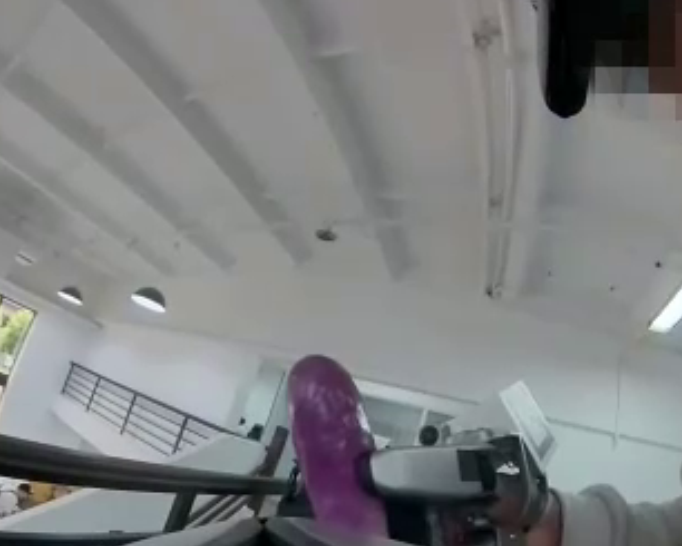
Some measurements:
Any idea how far the surface at <177, 54> is from the surface at <391, 281>? [cm]
Answer:
339
Tell me if the eggplant is nearer to the camera than 33 cm. Write 1 for yes and 0 for no.
Answer:
1
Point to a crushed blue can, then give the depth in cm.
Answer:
no crushed blue can in view
